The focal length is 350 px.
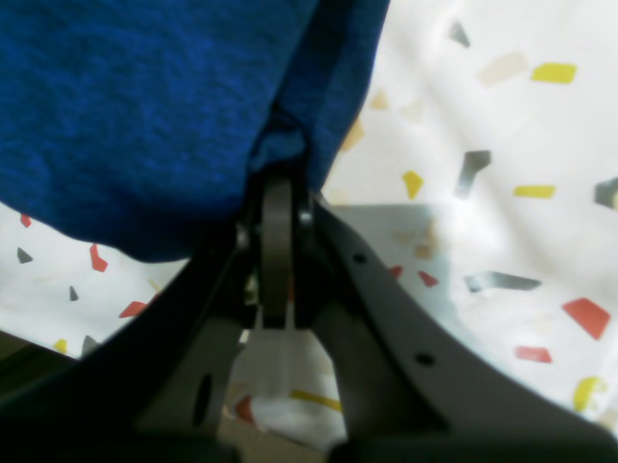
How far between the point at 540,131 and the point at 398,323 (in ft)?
0.232

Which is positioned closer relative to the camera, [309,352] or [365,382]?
[365,382]

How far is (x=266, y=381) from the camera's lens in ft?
0.437

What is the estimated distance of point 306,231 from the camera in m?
0.092

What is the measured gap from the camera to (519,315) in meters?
0.112

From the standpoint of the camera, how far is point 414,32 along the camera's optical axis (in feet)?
0.324

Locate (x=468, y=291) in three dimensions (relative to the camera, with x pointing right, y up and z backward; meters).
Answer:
(0.049, -0.019, -0.114)

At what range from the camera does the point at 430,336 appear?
2.51 inches

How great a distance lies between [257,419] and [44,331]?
0.339 ft

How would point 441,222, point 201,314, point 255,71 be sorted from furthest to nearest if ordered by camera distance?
point 441,222 > point 255,71 > point 201,314

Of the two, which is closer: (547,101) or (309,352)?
(547,101)

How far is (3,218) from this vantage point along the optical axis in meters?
0.155

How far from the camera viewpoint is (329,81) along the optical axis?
0.318 feet

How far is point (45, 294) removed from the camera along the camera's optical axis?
15.3 cm

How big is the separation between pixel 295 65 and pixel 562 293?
0.330ft

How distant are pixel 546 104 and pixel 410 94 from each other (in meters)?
0.034

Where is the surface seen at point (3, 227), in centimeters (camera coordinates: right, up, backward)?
(-14.5, 0.2, -15.6)

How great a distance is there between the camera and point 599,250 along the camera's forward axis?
0.337 ft

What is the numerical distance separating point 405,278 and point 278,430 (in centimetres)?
7.4

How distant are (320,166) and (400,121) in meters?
0.027

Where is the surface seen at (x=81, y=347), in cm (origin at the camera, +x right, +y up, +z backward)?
(-9.8, -5.0, -14.4)

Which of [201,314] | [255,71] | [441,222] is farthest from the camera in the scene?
[441,222]

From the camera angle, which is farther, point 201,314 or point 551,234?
point 551,234
